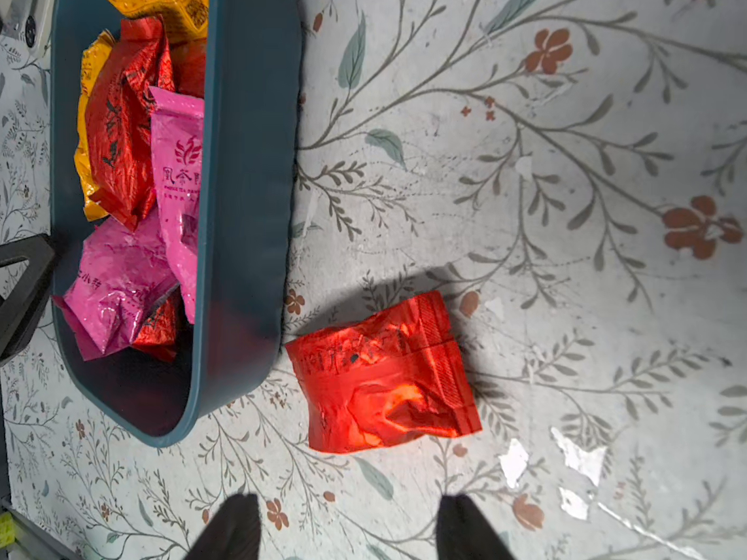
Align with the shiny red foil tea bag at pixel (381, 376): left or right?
Right

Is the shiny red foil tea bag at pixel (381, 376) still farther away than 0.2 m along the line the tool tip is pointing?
Nope

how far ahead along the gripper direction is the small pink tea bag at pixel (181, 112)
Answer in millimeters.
167 mm

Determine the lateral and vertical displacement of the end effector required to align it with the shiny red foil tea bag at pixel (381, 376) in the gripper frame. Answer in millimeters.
Right: 11 mm and down: 33 mm

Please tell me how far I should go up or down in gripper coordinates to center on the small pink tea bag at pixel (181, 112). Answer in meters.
Up: 0.054 m

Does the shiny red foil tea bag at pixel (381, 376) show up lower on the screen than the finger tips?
Nope

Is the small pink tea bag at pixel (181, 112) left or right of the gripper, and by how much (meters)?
Left: 0.088 m

